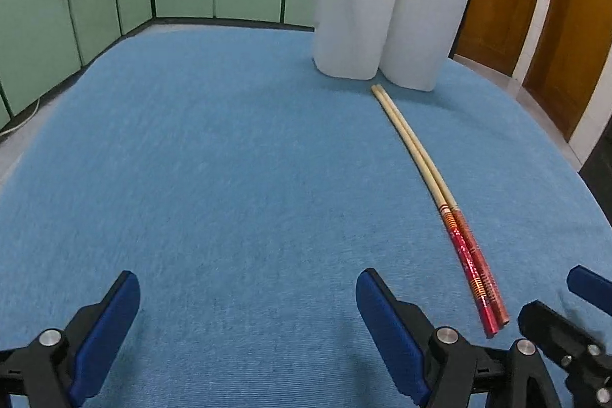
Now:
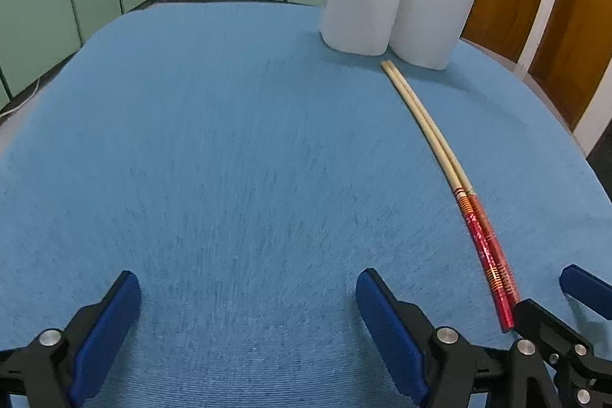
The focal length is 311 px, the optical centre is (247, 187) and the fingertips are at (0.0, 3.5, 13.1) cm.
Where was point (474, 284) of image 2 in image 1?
[457, 294]
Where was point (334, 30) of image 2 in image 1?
[326, 55]
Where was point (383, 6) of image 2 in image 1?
[373, 32]
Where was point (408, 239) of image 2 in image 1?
[393, 253]
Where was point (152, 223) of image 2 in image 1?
[154, 240]
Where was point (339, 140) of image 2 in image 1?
[330, 163]
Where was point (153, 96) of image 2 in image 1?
[154, 121]
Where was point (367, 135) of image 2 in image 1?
[356, 158]
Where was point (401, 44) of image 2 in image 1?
[391, 68]
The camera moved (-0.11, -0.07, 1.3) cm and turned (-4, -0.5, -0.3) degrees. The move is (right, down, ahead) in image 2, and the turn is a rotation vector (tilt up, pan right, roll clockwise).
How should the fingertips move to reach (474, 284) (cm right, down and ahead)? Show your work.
In image 1: (457, 294)
Lens distortion: too large to triangulate
Depth ≈ 12.0 cm
Right of the camera ≈ 11.4 cm
Down from the camera ≈ 4.9 cm
Offset = (right, down, depth) - fingertips = (11.4, 4.9, 12.0) - (0.0, 3.5, 13.1) = (11.4, 1.4, -1.1) cm
Between the fingers? no
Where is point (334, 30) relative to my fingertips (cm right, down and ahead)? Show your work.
In image 1: (326, 55)
Lens distortion: too large to triangulate
Depth ≈ 25.1 cm
Right of the camera ≈ 8.0 cm
Down from the camera ≈ -14.4 cm
Offset = (right, down, depth) - fingertips = (8.0, -14.4, 25.1) - (0.0, 3.5, 13.1) = (8.0, -17.9, 12.0) cm
Between the fingers? no
